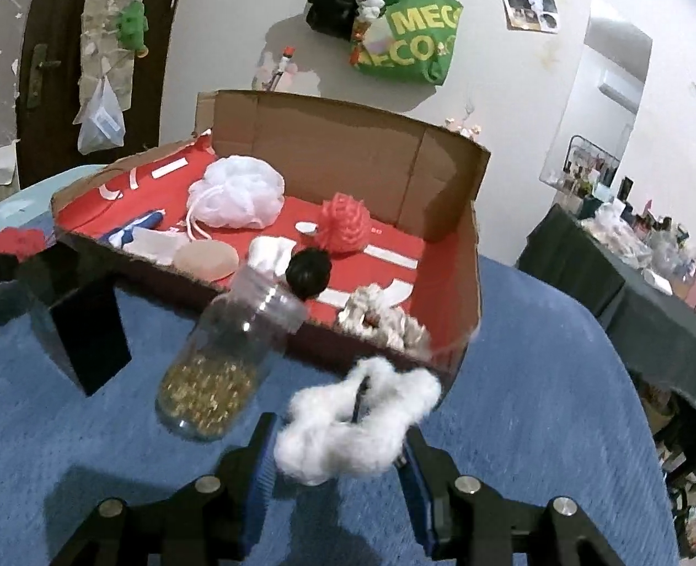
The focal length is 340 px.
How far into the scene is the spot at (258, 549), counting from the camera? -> 0.11 m
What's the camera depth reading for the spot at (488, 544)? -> 0.05 m
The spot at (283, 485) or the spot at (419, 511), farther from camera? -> The spot at (283, 485)
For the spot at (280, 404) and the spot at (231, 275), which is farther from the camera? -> The spot at (231, 275)
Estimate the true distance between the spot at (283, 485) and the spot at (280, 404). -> 0.05 m
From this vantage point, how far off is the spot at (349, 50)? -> 1.07 m
